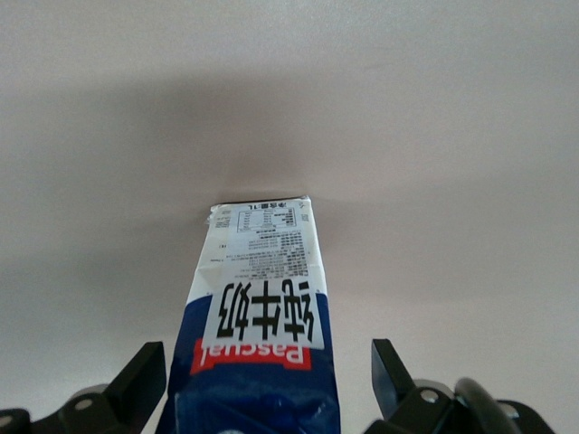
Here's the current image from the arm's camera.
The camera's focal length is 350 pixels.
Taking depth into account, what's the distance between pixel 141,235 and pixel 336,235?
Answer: ~15.2 cm
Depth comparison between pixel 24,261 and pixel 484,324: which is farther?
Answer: Pixel 484,324
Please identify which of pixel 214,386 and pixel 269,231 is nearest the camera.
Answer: Pixel 214,386
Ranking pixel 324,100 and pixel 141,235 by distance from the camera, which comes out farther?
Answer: Pixel 141,235
